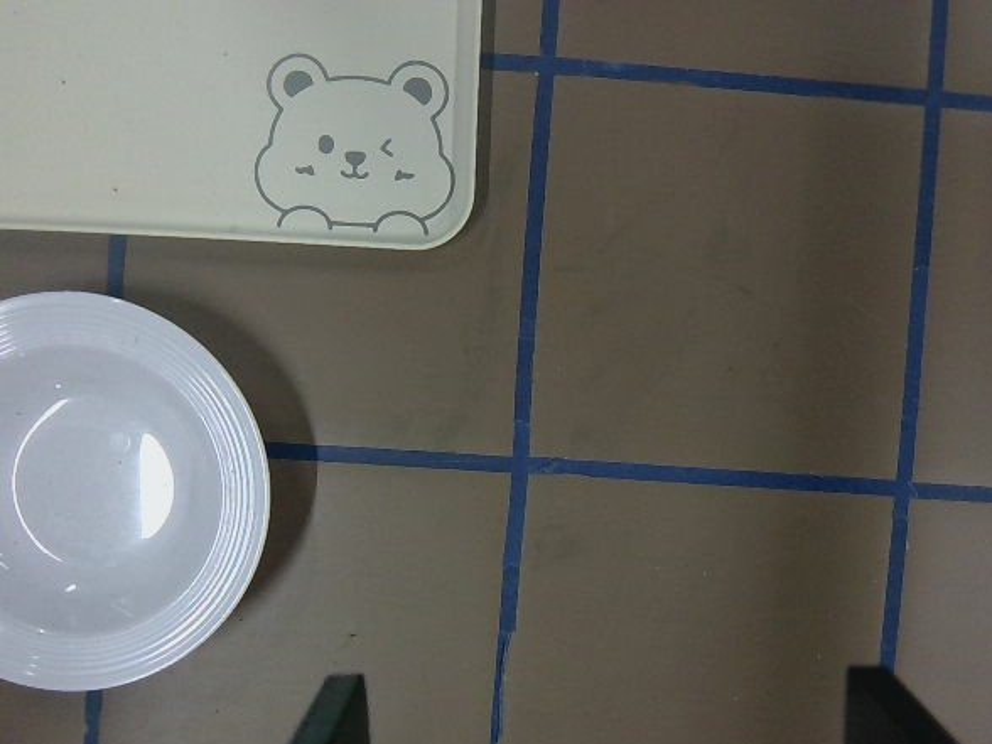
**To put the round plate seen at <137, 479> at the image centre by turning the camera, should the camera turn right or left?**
left

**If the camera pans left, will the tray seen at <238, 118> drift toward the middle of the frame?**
yes

